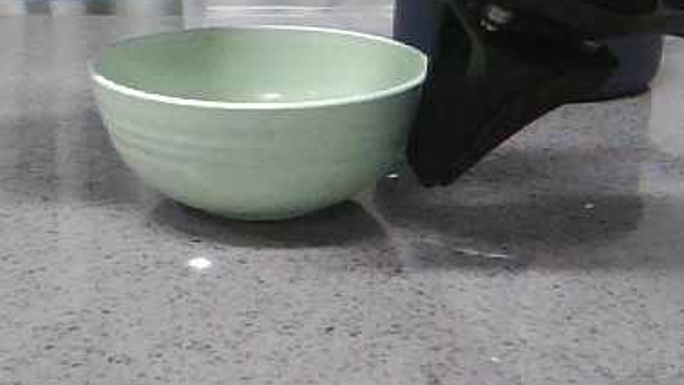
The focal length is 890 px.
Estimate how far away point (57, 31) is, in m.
0.757
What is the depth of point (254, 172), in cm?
30.3
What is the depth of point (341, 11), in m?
0.780
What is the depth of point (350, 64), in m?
0.398
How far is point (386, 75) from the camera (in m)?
0.382
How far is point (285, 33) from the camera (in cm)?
40.9
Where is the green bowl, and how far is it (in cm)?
(247, 122), 29.1 cm
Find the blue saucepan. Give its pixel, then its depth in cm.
(418, 20), 51.7 cm
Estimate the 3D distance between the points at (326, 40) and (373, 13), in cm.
38.3
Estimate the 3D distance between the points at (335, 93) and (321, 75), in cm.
1.1
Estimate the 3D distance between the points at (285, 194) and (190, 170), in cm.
3.4
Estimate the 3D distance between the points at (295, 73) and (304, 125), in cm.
12.5
